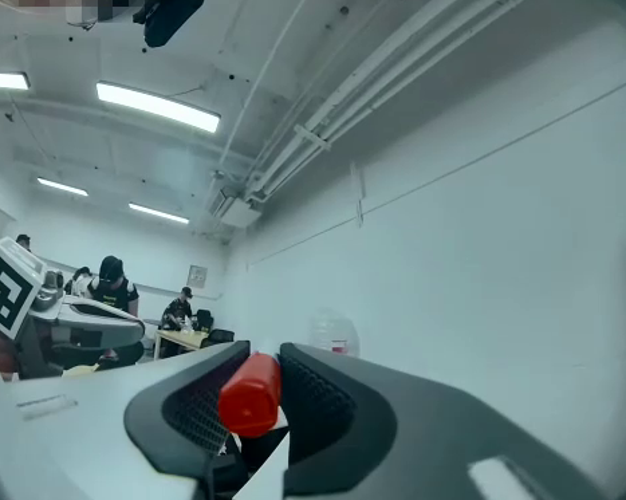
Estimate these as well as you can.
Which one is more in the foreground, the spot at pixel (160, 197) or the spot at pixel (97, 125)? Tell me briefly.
The closer one is the spot at pixel (97, 125).
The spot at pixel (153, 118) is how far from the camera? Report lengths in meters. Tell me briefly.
1.86 m.
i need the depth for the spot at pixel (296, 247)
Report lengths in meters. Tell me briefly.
Depth: 2.38 m.
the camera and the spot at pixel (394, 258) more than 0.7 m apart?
Yes.
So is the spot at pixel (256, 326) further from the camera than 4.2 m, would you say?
No.
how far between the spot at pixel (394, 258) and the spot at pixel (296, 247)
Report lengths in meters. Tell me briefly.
Roughly 1.26 m.
